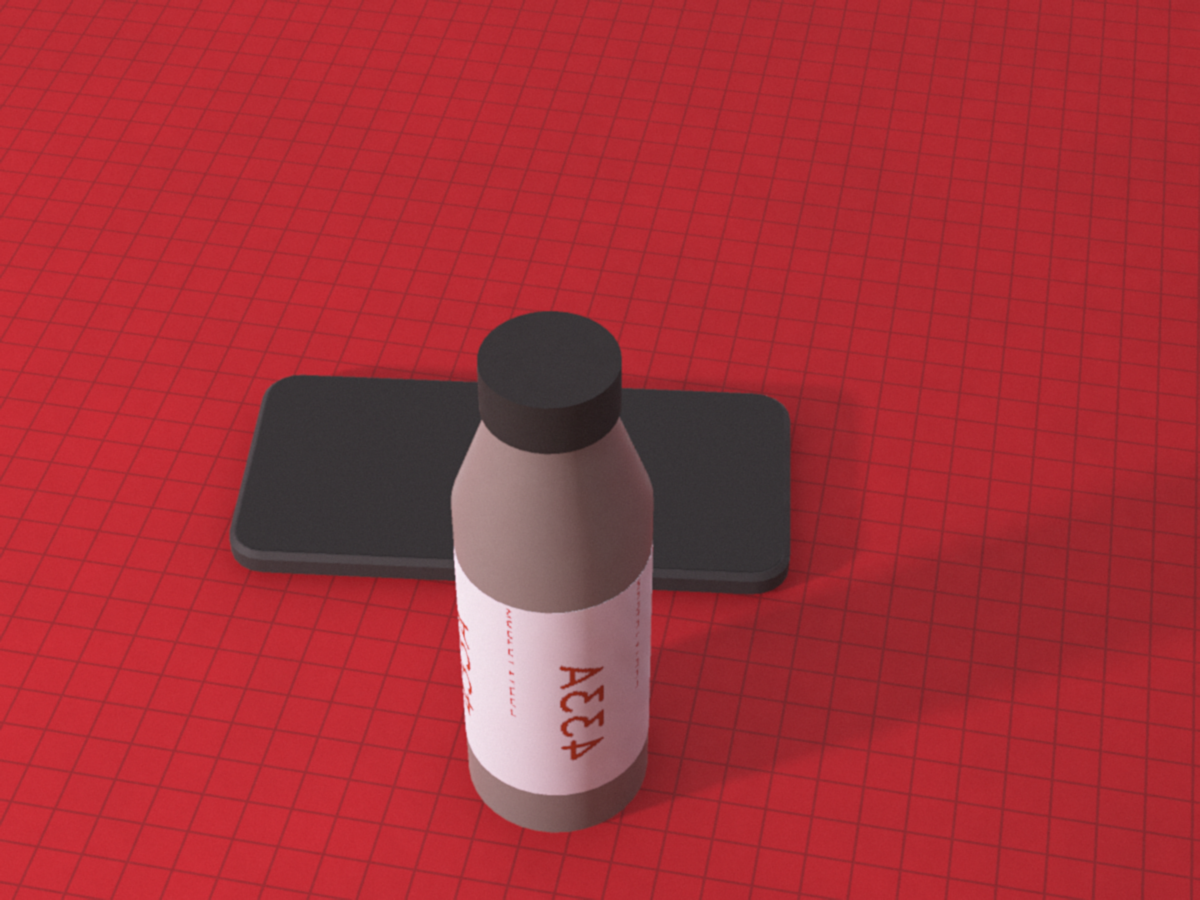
Relative to the camera, the spot at (651, 409) sits at a depth of 62.9 cm.
The estimated depth of the phone @ (409, 444) from the camera is 61.9 cm.
The bottle @ (554, 578) is at a depth of 47.2 cm.
From the viewpoint of this photo, the spot at (656, 817) is 53.8 cm away.
The 3D distance between the bottle @ (554, 578) and the phone @ (409, 444) comes to 15.7 cm.
The distance from the camera to the spot at (507, 40) comes out to 77.5 cm.
From the lens, the spot at (531, 479) is about 46.1 cm away.
